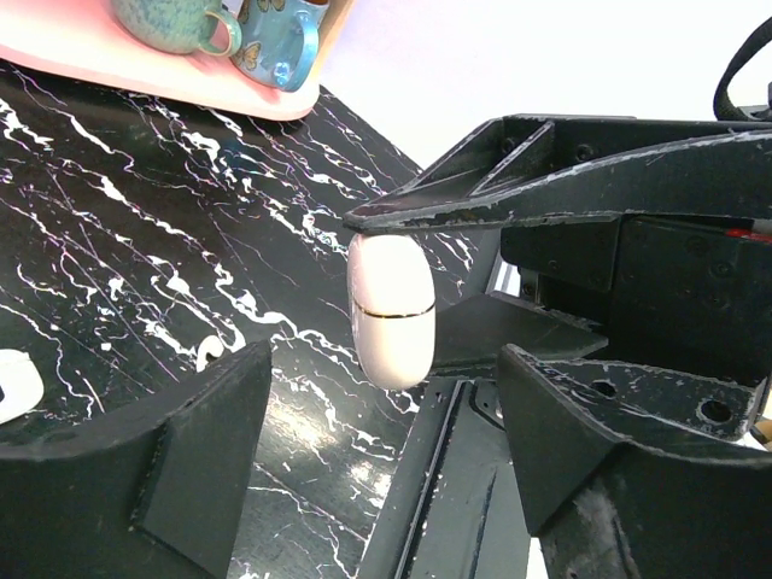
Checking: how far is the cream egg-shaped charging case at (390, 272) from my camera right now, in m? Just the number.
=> 0.124
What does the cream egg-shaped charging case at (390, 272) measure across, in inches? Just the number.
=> 0.9
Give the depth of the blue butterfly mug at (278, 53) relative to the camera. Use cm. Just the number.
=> 53.1
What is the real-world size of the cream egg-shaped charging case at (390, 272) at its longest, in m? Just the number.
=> 0.043
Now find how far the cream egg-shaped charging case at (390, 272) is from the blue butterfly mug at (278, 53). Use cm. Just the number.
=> 50.3
